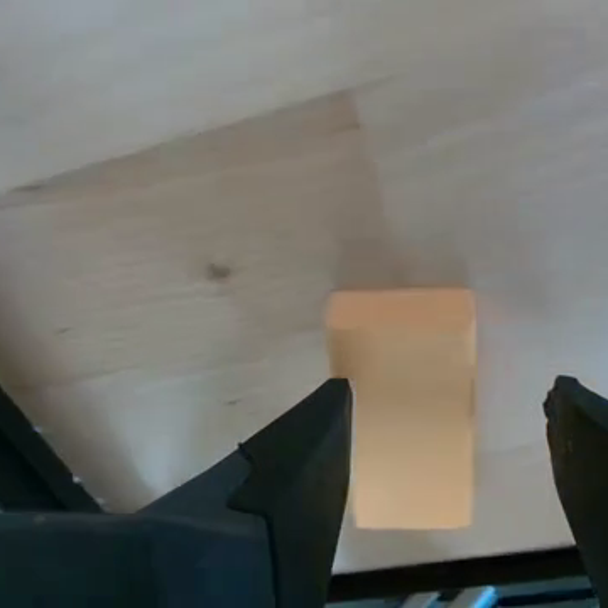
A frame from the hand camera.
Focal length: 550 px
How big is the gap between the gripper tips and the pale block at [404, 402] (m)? 0.01
